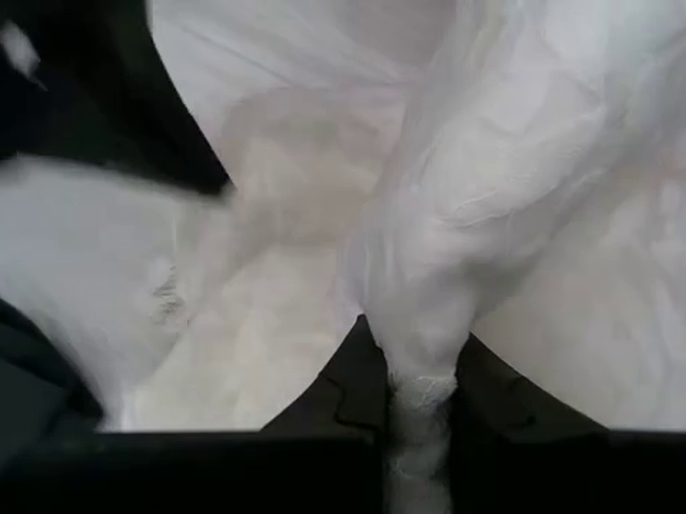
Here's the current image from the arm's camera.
The spot at (310,87) sits 0.27 metres from the camera.
From the viewpoint of this photo, the spot at (150,119) is 0.15 metres away.
The spot at (159,172) is more remote from the camera than the spot at (416,440) by 0.08 metres.
Between the spot at (43,344) and the spot at (605,314), the greater distance from the camera belongs to the spot at (43,344).
Measured point to point, the spot at (605,314) and the spot at (159,172) are 0.20 metres apart.
The spot at (615,233) lies at roughly 0.22 metres from the camera.
As the crow flies, the spot at (43,344) to the spot at (416,440) is 0.28 metres.
